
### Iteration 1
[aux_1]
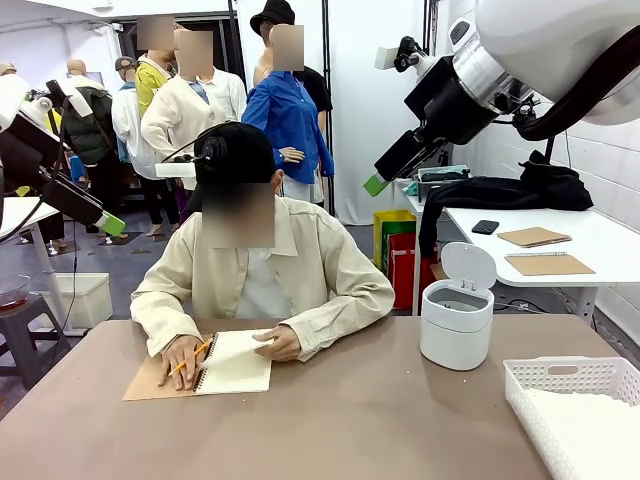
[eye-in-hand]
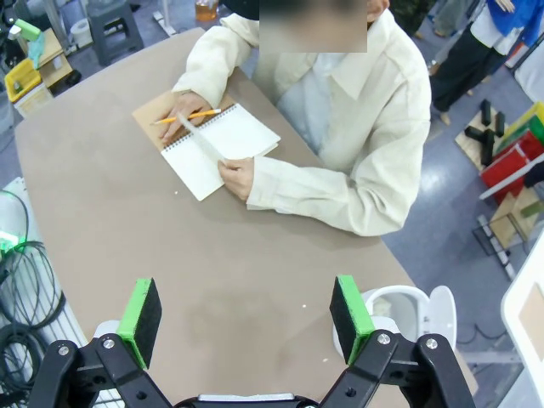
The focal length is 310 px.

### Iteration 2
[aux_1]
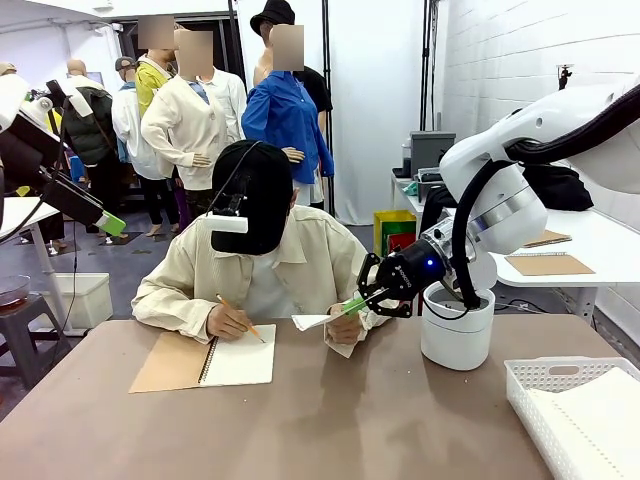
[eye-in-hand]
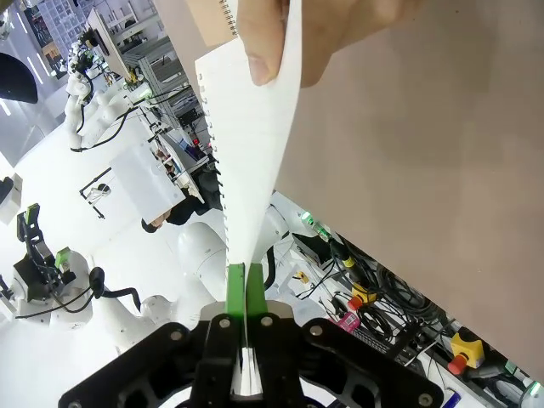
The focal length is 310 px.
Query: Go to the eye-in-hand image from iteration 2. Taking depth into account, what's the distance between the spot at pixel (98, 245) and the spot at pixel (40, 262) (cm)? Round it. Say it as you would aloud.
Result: Two hundred eighty-four centimetres
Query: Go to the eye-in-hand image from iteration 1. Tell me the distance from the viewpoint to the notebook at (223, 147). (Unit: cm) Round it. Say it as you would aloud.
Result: Sixty-three centimetres
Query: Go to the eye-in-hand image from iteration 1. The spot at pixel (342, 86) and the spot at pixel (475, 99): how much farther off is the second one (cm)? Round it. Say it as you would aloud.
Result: One hundred fifty-eight centimetres
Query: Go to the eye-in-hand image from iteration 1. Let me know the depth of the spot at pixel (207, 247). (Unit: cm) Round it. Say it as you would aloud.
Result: Fifty-six centimetres
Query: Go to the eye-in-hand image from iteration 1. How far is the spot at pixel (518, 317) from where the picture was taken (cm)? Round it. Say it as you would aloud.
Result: Sixty centimetres
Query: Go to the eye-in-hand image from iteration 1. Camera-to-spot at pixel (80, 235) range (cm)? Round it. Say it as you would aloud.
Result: Fifty-three centimetres
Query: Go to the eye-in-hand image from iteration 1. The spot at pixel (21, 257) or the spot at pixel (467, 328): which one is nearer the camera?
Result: The spot at pixel (21, 257)
